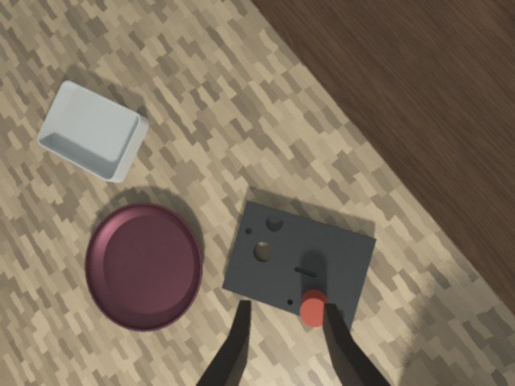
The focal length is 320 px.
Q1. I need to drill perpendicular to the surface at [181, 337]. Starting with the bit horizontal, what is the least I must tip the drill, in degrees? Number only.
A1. 90

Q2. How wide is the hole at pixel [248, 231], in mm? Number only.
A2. 9

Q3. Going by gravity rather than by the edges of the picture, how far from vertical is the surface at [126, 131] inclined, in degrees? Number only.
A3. 90

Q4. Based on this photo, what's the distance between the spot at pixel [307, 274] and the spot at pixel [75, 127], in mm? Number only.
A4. 420

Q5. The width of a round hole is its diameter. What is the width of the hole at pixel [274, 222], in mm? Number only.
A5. 23

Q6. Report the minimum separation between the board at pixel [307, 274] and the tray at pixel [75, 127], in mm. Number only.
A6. 189

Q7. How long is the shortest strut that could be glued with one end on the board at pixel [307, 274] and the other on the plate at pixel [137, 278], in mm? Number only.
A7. 29

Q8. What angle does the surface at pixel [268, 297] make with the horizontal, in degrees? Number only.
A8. 0

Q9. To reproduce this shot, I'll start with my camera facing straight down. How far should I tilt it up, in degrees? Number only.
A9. 11

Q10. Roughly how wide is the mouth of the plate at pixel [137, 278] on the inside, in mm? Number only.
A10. 175

